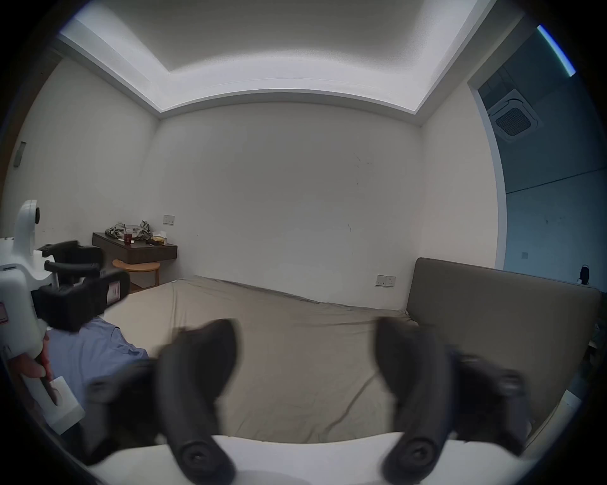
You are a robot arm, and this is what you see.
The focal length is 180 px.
Which is at less depth: the surface at (155, 227) or the surface at (435, 232)?
A. the surface at (155, 227) B. the surface at (435, 232)
B

i need the depth for the surface at (183, 107)
A. 539 cm B. 279 cm C. 145 cm
C

Let me know the depth of the surface at (280, 261).
A. 265 cm B. 84 cm C. 470 cm D. 149 cm
D

For this image, determine the depth of the surface at (342, 272).
A. 78 cm B. 146 cm
B

Estimate the camera's range to the surface at (214, 260).
A. 153 cm B. 65 cm C. 100 cm D. 42 cm
A

